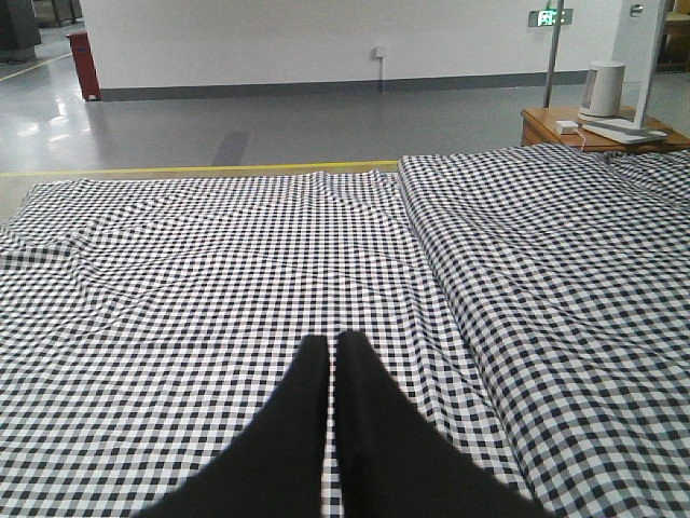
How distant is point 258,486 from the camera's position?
0.212 ft

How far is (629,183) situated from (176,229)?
101.3 cm

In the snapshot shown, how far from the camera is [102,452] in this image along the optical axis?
0.660m

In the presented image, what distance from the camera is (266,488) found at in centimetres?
6.4

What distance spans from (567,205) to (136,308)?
854 millimetres

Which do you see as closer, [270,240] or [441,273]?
[441,273]

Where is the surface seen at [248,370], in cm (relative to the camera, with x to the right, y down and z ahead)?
(-12.8, 19.7, 78.6)

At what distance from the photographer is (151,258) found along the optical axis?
1.115 metres

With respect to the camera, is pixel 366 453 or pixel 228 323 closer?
pixel 366 453

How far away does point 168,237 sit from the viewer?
47.15 inches

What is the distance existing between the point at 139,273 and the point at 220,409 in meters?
0.443

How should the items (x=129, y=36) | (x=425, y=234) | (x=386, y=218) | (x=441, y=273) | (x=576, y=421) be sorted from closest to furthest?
(x=576, y=421), (x=441, y=273), (x=425, y=234), (x=386, y=218), (x=129, y=36)

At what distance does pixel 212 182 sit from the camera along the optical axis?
59.50 inches

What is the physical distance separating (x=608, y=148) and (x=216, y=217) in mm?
1212

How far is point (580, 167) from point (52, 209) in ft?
4.244

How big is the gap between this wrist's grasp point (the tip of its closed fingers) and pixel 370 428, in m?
0.042

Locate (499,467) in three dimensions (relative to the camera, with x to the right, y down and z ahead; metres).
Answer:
(0.189, 0.267, 0.624)

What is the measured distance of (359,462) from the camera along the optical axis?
0.240 feet

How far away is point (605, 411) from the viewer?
23.19 inches

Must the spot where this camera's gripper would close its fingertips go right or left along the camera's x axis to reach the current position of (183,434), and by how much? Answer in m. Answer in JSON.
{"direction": "left", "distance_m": 0.193}

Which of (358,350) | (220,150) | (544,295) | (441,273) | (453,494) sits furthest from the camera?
(220,150)

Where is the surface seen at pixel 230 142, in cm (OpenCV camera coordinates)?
(-73.0, -65.1, 369.9)

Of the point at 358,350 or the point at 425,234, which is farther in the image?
the point at 425,234

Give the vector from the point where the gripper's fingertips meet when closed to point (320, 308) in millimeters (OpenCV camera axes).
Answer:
(-26, 94, 809)

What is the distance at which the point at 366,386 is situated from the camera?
9.2 centimetres

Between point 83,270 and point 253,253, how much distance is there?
1.104ft

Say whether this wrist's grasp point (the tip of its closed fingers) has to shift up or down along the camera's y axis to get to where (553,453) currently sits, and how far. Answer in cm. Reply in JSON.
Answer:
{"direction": "down", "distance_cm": 19.9}
